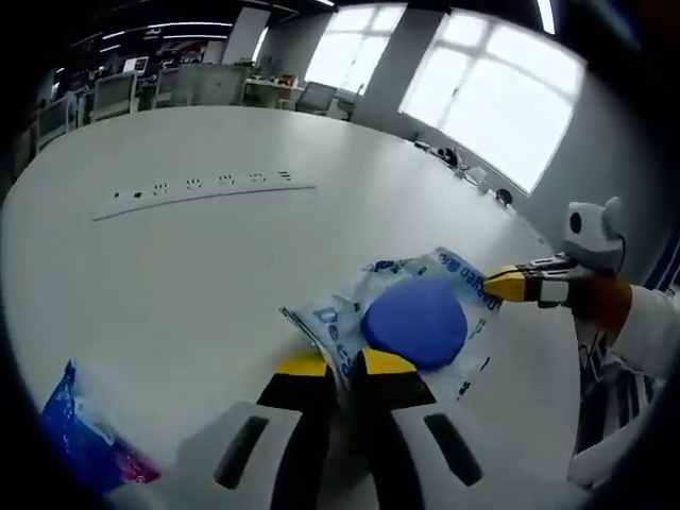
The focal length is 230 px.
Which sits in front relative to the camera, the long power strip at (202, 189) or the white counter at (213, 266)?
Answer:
The white counter.
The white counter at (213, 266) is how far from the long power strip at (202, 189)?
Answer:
0.12 m.
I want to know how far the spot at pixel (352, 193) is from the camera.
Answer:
0.32 m.
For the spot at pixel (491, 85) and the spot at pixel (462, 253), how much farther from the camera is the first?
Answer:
1.08 m.
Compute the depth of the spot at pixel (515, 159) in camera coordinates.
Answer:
1.51 m.
